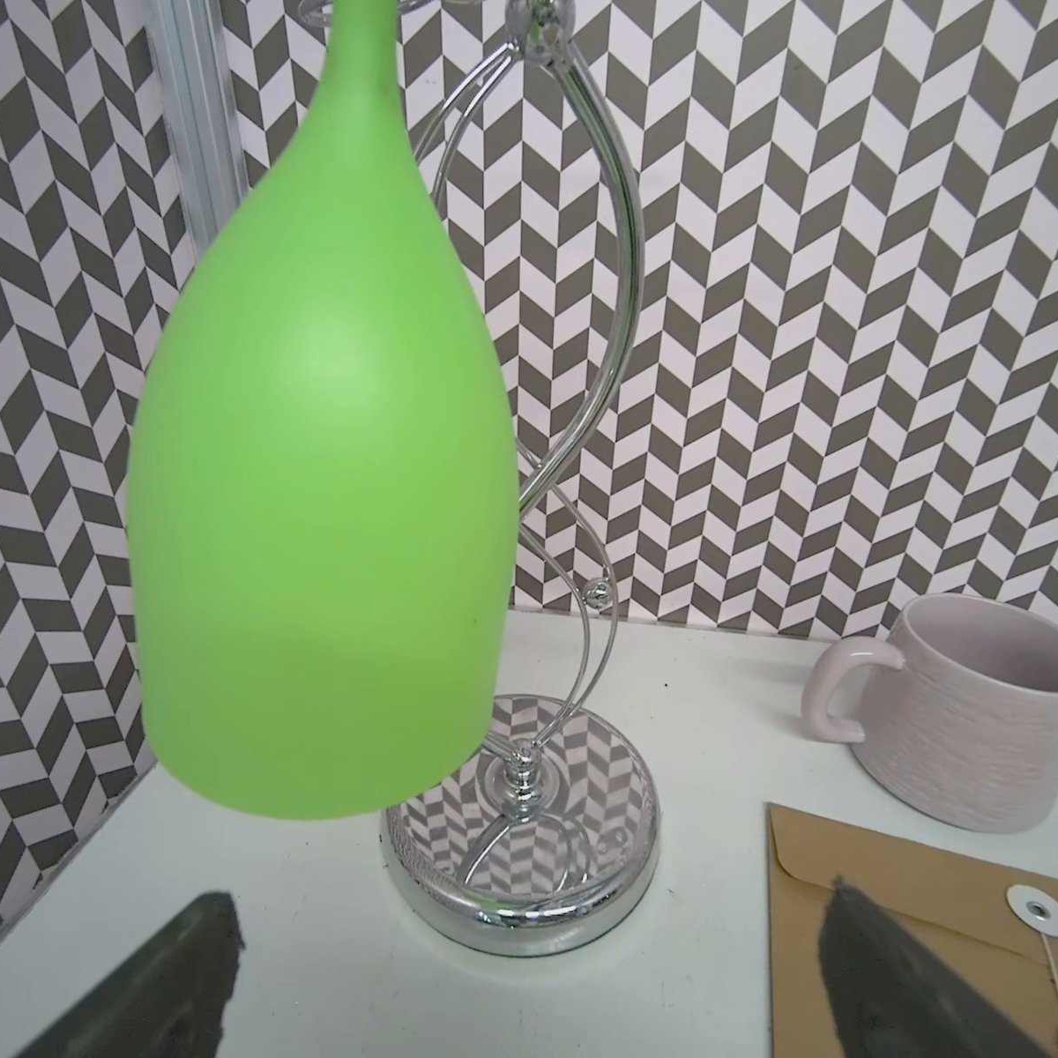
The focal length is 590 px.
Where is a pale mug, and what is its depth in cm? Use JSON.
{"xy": [972, 725], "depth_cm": 30.3}
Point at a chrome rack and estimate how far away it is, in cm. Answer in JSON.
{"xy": [523, 879], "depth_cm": 27.9}
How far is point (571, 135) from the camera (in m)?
0.383
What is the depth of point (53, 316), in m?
0.324
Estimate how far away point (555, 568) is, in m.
0.514
